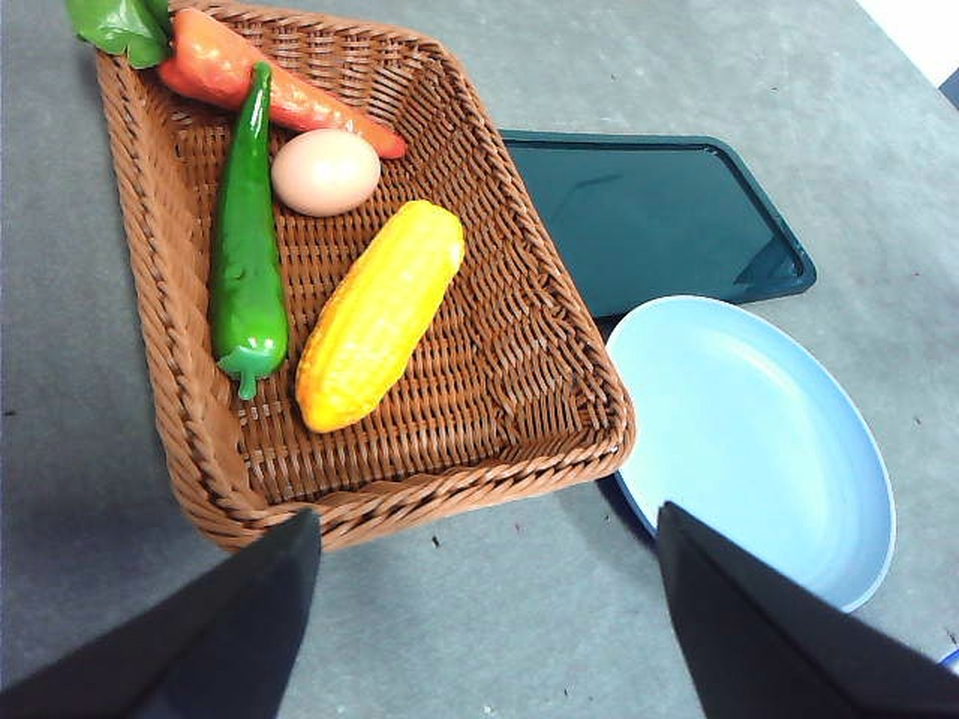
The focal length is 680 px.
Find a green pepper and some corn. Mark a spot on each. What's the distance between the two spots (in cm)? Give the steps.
Green pepper: pixel (247, 307), depth ~ 29.4 cm
Corn: pixel (367, 333), depth ~ 29.8 cm
Gap in the image plane ~ 5.2 cm
Depth gap = 29.8 - 29.4 = 0.4 cm
Straight-line distance = sqrt(gap in the image plane**2 + depth gap**2) = sqrt(5.2**2 + 0.4**2) = 5.2 cm
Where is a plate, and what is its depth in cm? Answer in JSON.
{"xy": [754, 441], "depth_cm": 43.2}
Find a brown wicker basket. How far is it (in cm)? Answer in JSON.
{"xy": [507, 408], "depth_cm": 35.4}
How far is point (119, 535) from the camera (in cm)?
26.9
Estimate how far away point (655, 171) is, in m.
0.557
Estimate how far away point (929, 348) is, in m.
0.574
